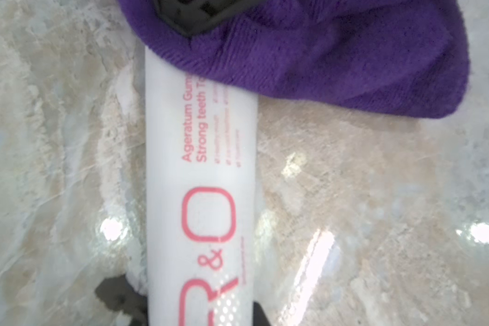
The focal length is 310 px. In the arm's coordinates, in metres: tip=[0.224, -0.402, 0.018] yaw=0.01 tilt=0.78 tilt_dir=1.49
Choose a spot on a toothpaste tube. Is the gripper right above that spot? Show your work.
Toothpaste tube: pixel (200, 169)
Spot straight below the gripper: (202, 311)
Error right in the picture ≈ -0.002 m
Error up in the picture ≈ 0.037 m
Picture right, in the arm's axes = (cos(yaw), sin(yaw)) = (cos(0.01), sin(0.01)) = (1.000, 0.010)
Picture up, in the arm's axes = (-sin(yaw), cos(yaw)) = (-0.010, 1.000)
Move = error right · picture right + error up · picture up = -0.002 · (1.000, 0.010) + 0.037 · (-0.010, 1.000) = (-0.002, 0.037) m
Target = tip + move = (0.224, -0.402) + (-0.002, 0.037) = (0.222, -0.365) m
Length of the move = √((-0.002)² + 0.037²) = 0.037 m
Lined up (within 0.02 m)? 0.037 ≥ 0.02, so no
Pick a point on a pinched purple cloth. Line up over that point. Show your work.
Pinched purple cloth: pixel (340, 48)
Spot straight below the gripper: (202, 311)
Error right in the picture ≈ 0.048 m
Error up in the picture ≈ 0.079 m
Picture right, in the arm's axes = (cos(yaw), sin(yaw)) = (cos(0.01), sin(0.01)) = (1.000, 0.010)
Picture up, in the arm's axes = (-sin(yaw), cos(yaw)) = (-0.010, 1.000)
Move = error right · picture right + error up · picture up = 0.048 · (1.000, 0.010) + 0.079 · (-0.010, 1.000) = (0.047, 0.079) m
Target = tip + move = (0.224, -0.402) + (0.047, 0.079) = (0.271, -0.323) m
Length of the move = √(0.047² + 0.079²) = 0.092 m
Lined up to begin with (within 0.02 m)? 0.092 ≥ 0.02, so no
